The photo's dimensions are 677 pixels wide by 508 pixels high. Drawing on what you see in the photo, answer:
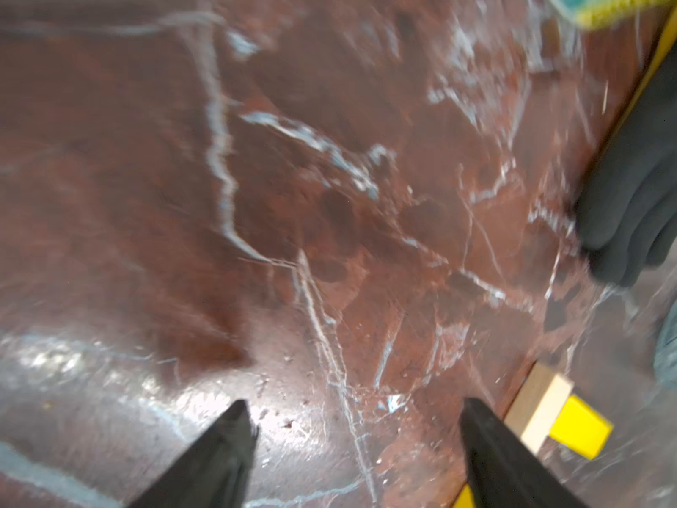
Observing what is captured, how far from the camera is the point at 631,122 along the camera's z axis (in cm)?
15.4

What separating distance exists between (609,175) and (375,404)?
0.175 m

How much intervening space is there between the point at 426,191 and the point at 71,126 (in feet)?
0.394

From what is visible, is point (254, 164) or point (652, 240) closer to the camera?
point (254, 164)

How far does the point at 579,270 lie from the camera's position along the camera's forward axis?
18.3cm

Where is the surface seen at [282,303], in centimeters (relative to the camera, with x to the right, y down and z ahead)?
(-2.2, 1.8, 11.3)

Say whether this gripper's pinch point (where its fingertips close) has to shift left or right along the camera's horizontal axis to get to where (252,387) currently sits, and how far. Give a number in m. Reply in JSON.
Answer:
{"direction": "left", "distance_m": 0.041}

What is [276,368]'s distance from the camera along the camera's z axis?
0.118 m

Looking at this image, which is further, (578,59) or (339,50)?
(578,59)

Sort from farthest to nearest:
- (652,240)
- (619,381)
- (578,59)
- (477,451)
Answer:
(619,381)
(652,240)
(578,59)
(477,451)

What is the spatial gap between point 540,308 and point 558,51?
13.7 centimetres

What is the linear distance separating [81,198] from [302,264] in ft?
0.221

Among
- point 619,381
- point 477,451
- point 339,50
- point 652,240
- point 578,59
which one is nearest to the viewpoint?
point 477,451

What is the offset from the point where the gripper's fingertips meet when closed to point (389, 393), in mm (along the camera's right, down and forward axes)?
(20, 17, 49)

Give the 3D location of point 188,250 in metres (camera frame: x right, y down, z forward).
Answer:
(-0.049, -0.001, 0.098)

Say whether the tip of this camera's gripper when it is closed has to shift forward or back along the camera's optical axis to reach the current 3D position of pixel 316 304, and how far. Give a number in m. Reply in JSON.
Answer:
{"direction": "forward", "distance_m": 0.023}

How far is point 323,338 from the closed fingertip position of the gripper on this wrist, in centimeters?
3.5

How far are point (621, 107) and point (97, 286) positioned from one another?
10.78 inches

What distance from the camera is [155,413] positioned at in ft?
0.346

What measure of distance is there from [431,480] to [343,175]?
0.179 meters

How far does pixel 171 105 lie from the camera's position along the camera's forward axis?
8.8 centimetres

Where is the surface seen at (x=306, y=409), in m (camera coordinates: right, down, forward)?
(-0.014, 0.064, 0.127)

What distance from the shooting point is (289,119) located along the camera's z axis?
0.328 ft

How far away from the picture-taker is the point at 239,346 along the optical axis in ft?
0.364

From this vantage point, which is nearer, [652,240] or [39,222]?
[39,222]

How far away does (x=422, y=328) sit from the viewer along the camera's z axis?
0.468ft

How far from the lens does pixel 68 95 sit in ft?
0.263
